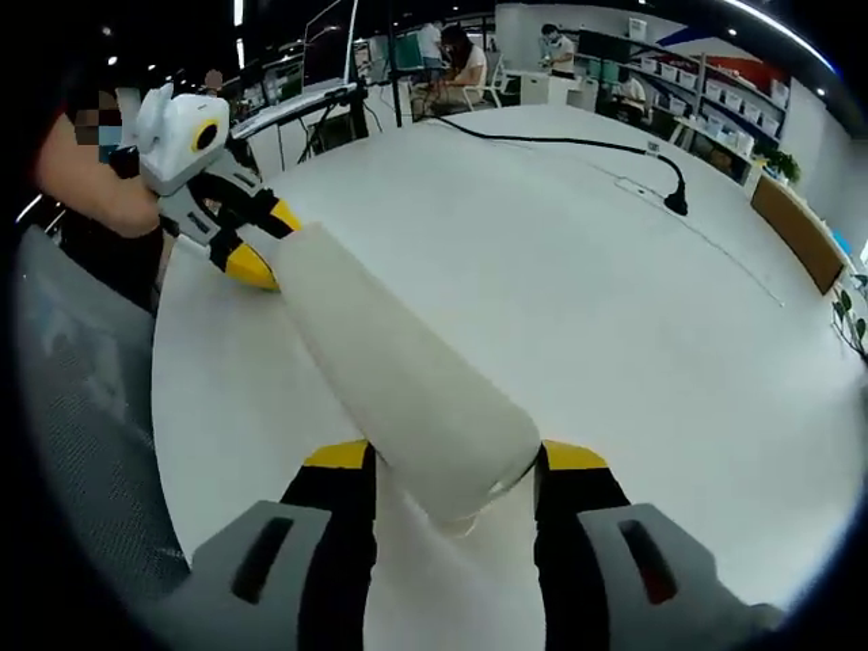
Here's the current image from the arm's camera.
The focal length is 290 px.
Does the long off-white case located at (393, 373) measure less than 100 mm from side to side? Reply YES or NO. YES
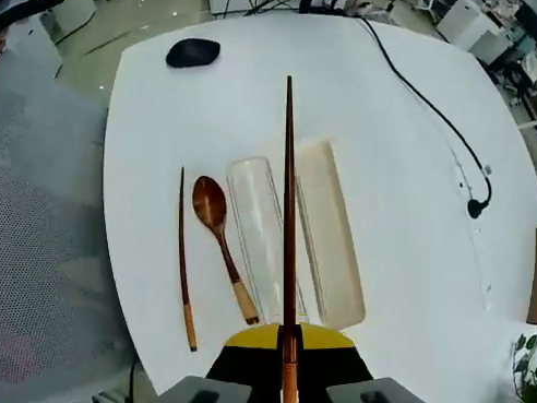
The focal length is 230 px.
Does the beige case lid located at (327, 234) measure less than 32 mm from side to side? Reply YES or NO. NO
